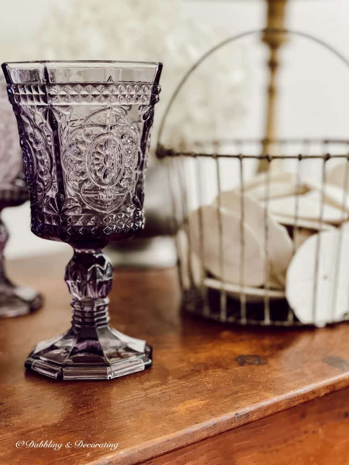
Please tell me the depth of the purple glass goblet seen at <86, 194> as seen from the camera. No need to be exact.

47 centimeters

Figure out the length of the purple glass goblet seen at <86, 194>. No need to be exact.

17 centimeters

